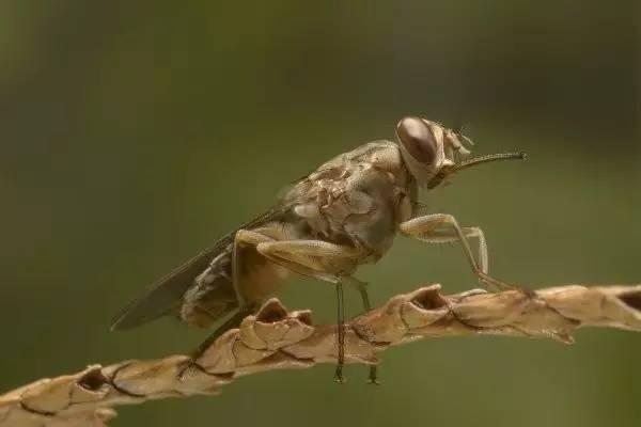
What would a ruler say the tsetse fly is, lengthwise?

13 millimetres

i need the depth for the tsetse fly

37 millimetres

